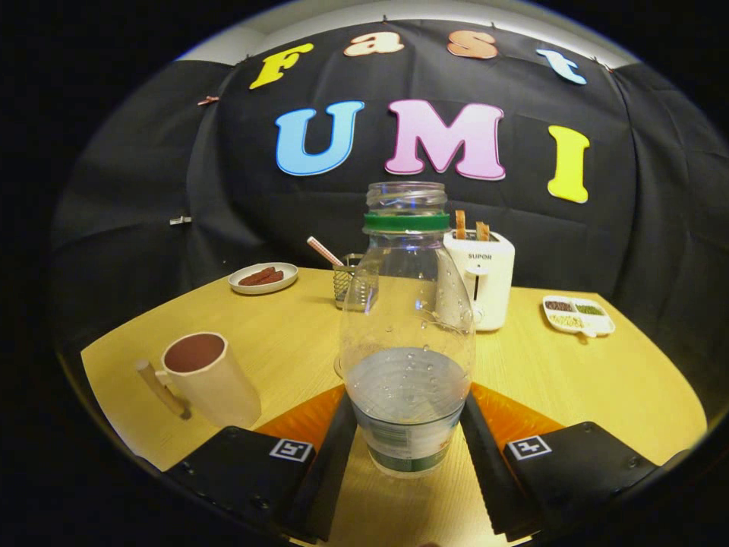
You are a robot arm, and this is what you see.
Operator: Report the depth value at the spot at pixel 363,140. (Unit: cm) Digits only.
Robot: 65.4
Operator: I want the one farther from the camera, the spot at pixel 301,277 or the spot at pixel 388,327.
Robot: spot at pixel 301,277
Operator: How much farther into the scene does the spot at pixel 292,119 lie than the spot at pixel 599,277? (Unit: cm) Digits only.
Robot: 17.9
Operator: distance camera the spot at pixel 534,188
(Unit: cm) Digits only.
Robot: 53.5
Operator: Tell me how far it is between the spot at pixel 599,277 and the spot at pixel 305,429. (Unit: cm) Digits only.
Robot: 88.6
